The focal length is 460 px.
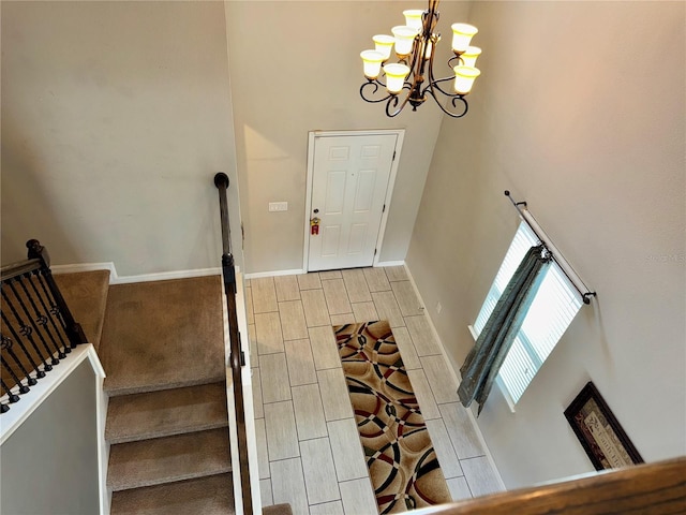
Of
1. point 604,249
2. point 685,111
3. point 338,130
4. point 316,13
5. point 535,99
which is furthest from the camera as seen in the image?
point 338,130

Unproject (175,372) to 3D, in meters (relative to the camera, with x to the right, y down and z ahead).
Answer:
(-1.18, 0.81, 3.23)

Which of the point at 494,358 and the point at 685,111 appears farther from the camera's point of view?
the point at 494,358

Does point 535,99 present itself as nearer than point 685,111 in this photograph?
No

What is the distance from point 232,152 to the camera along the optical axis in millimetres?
3223

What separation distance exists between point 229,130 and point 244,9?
57.3 inches

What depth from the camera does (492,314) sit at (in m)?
3.72

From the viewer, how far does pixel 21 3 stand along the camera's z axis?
7.87 feet

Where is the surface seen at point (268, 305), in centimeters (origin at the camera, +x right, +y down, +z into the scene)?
(-90, 58, 559)

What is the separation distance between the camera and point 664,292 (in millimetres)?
2398

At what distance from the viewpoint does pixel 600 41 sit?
2.78 meters

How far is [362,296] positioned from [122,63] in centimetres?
387

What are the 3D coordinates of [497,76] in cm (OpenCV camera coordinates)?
(131, -153, 390)

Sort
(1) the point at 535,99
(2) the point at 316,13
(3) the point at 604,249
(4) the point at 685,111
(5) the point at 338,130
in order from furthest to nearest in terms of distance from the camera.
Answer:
(5) the point at 338,130
(2) the point at 316,13
(1) the point at 535,99
(3) the point at 604,249
(4) the point at 685,111

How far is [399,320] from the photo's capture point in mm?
5594

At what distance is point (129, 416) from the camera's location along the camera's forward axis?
3.14 metres

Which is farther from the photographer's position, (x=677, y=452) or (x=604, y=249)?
(x=604, y=249)

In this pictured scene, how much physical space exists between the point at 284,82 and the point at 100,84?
6.46 ft

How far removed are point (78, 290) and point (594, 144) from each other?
12.1ft

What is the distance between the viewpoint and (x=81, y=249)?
3.46 meters

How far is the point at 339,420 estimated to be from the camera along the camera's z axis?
14.9 ft

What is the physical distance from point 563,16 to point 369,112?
2.06 m

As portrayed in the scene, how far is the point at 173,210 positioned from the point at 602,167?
9.58 feet
